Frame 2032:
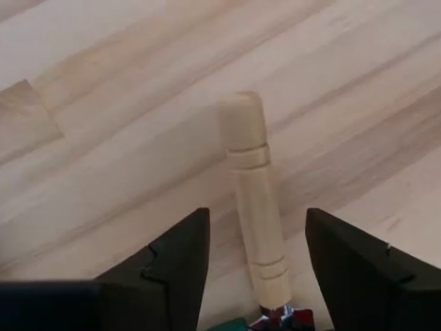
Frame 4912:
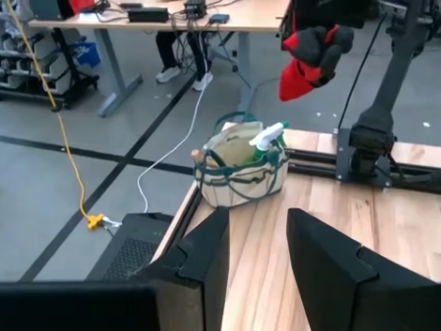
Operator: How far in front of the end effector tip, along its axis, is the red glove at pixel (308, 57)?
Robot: Still 295 millimeters.
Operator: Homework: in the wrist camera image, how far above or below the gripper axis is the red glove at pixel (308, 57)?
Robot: Offset is 60 millimeters up.
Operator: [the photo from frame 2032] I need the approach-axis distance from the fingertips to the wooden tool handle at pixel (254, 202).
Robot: It's 13 millimeters.
